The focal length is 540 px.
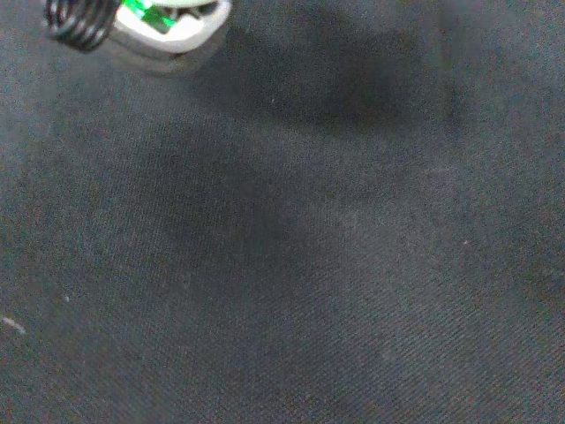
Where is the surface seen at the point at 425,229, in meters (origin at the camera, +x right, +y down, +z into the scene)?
(0.035, 0.004, 0.134)

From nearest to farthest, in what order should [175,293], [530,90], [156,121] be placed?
[175,293] → [156,121] → [530,90]

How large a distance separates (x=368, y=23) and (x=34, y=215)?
0.111 m

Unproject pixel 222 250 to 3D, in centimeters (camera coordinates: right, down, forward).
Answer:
(-1.4, 0.9, 12.5)

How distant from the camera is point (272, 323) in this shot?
11.8cm

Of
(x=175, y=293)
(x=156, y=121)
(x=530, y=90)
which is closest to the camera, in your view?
(x=175, y=293)

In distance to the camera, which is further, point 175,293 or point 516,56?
point 516,56

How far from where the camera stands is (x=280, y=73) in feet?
0.503

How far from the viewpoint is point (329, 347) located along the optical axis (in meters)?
0.117

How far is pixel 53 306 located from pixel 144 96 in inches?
2.34

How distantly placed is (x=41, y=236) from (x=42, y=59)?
5.3 centimetres

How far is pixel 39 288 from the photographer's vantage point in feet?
0.378

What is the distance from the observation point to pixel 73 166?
0.428ft

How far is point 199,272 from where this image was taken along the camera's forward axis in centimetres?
12.1

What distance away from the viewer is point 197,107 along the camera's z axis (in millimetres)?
144

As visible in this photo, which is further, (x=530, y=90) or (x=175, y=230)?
(x=530, y=90)

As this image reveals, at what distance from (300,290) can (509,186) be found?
6.5cm

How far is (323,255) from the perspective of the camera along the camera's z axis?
12.7cm

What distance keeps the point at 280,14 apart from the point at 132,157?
2.63 inches

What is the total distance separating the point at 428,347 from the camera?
0.120 meters

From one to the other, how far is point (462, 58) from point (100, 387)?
0.443 ft

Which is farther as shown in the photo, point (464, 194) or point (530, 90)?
point (530, 90)

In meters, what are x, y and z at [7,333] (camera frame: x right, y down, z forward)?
(-0.056, 0.024, 0.110)
